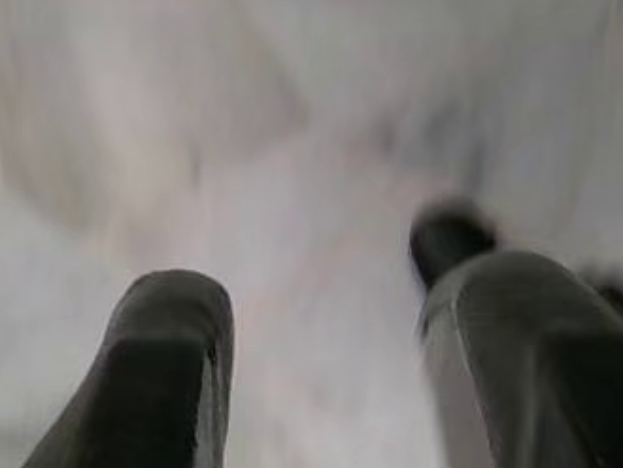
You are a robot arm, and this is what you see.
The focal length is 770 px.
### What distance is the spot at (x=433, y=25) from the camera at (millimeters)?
603 millimeters

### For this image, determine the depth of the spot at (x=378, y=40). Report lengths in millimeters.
609 millimeters

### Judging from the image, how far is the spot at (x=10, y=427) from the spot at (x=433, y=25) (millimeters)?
514 millimeters

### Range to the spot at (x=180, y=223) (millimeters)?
642 millimeters

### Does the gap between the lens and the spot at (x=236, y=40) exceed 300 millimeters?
yes

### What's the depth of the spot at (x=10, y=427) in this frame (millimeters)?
694 millimeters

